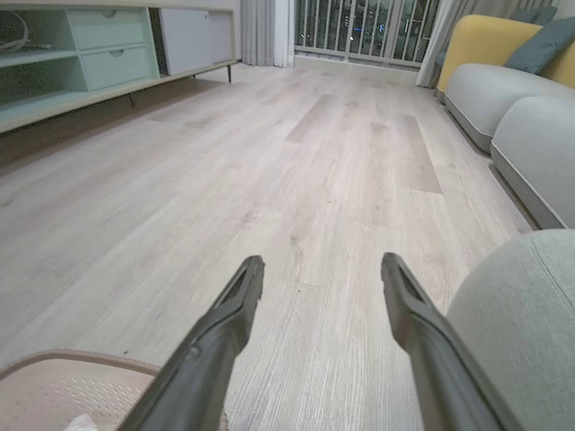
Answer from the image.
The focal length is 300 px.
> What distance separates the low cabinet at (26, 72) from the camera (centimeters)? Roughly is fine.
136 cm
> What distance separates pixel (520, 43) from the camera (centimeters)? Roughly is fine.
209 cm
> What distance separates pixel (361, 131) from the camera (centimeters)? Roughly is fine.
173 cm
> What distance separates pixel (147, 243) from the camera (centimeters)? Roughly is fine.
83 cm
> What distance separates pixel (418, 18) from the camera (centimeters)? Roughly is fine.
332 cm
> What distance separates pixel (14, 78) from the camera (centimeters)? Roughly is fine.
136 cm
